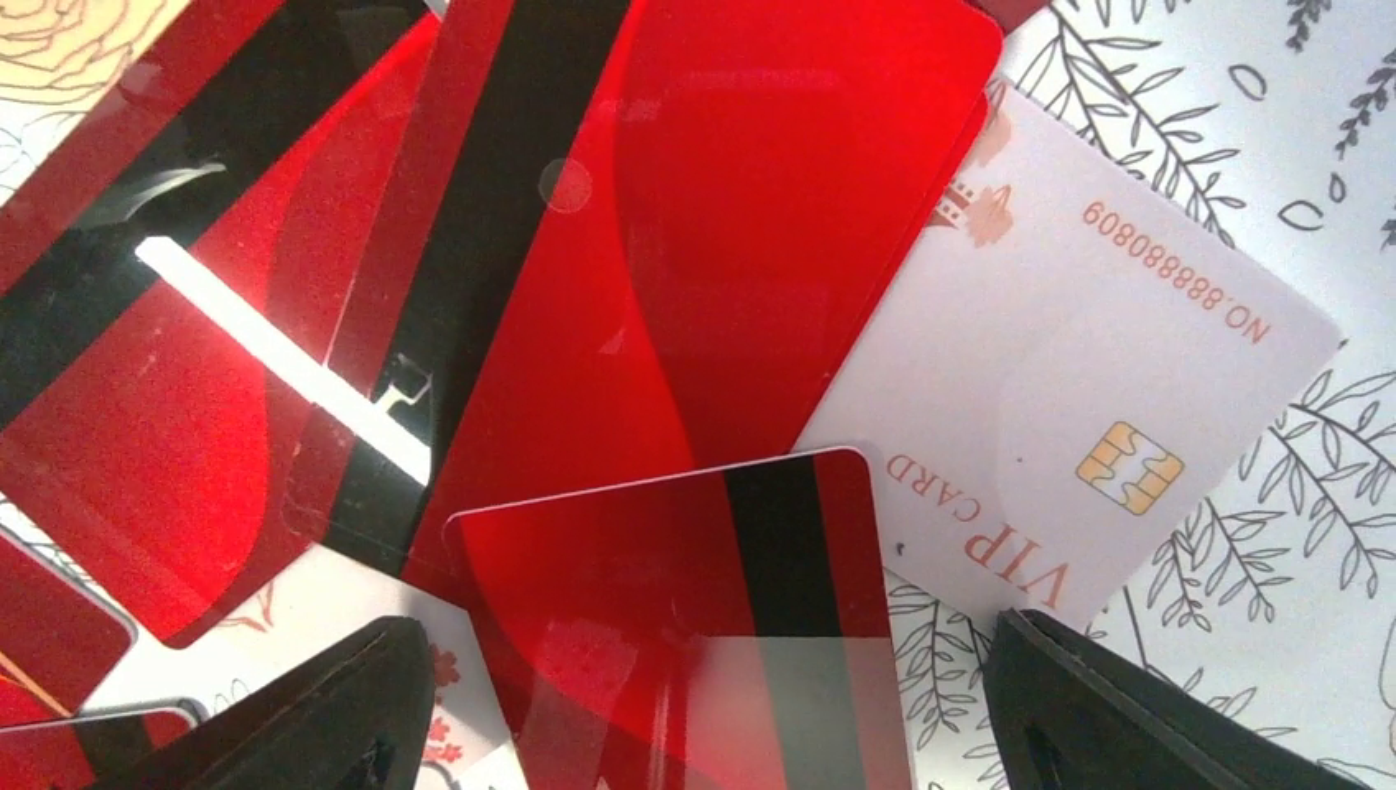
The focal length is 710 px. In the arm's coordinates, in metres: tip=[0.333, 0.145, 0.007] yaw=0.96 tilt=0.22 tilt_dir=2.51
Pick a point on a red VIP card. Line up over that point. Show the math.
Red VIP card: at (65, 634)
Spot straight below the gripper: (715, 651)
Offset right in the image ≈ -0.092 m
Offset up in the image ≈ 0.002 m
Image right, in the arm's axes = (cos(yaw), sin(yaw)) = (cos(0.96), sin(0.96)) = (0.574, 0.819)
Image up, in the arm's axes = (-sin(yaw), cos(yaw)) = (-0.819, 0.574)
Move = offset right · image right + offset up · image up = -0.092 · (0.574, 0.819) + 0.002 · (-0.819, 0.574) = (-0.054, -0.074) m
Target = tip + move = (0.333, 0.145) + (-0.054, -0.074) = (0.279, 0.071) m
Length of the move = √((-0.054)² + (-0.074)²) = 0.092 m
Lined up already (within 0.02 m)? 0.092 ≥ 0.02, so no
